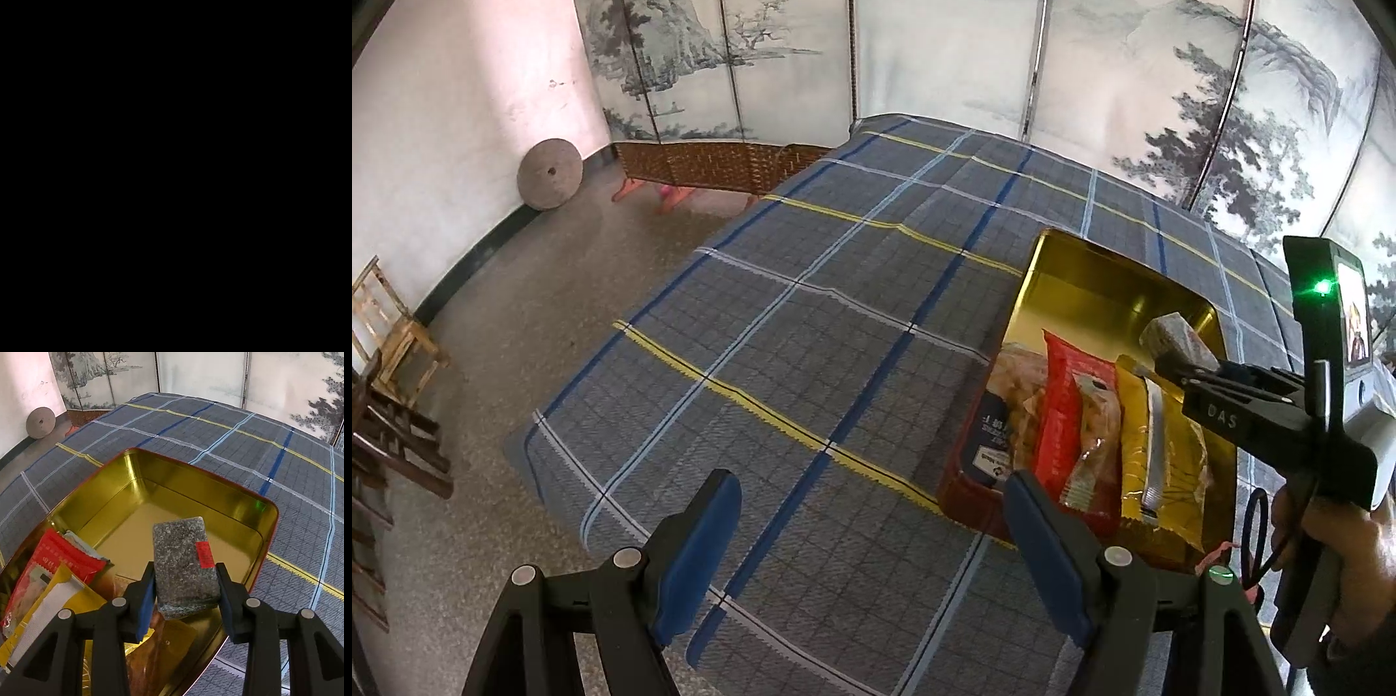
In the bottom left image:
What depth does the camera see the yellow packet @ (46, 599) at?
75 mm

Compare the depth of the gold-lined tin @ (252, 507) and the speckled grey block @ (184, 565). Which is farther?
the gold-lined tin

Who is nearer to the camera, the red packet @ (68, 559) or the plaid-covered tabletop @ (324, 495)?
the red packet

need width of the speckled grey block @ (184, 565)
34 mm

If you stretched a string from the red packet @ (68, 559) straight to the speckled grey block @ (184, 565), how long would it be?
85 mm

